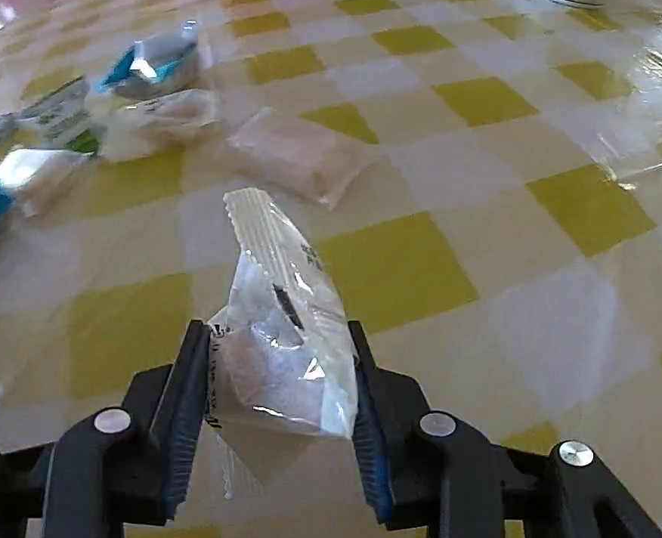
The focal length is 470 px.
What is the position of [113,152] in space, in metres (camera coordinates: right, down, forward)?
(-0.130, -0.069, 0.251)

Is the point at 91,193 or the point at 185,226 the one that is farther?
the point at 91,193

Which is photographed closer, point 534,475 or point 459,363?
point 534,475

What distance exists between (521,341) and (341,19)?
35.3cm

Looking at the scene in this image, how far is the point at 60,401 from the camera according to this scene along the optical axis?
0.157 metres

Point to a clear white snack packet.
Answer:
[283, 323]

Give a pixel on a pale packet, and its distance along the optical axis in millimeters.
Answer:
(301, 156), 229 millimeters

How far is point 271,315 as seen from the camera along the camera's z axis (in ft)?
0.386

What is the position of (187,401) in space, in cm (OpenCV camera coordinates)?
(-2.8, 2.7, 8.8)

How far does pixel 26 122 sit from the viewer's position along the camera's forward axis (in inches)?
10.32

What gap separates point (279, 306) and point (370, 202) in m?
0.116

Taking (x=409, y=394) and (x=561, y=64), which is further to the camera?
(x=561, y=64)

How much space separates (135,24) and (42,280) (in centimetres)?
40.9

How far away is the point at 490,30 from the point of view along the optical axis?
0.360m

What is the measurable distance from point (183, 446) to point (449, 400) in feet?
0.336

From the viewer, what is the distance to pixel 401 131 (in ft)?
0.852

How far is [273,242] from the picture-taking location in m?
0.129

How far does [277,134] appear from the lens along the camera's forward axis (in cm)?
24.1

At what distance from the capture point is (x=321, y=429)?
10.1cm
